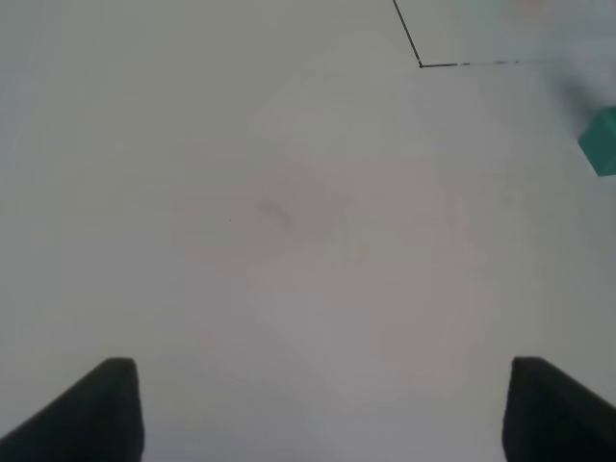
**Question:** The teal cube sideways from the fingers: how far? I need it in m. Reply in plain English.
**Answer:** Centering the tool tip on the teal cube calls for a sideways translation of 0.225 metres to the right.

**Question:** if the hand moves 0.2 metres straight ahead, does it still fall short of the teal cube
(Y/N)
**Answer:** Y

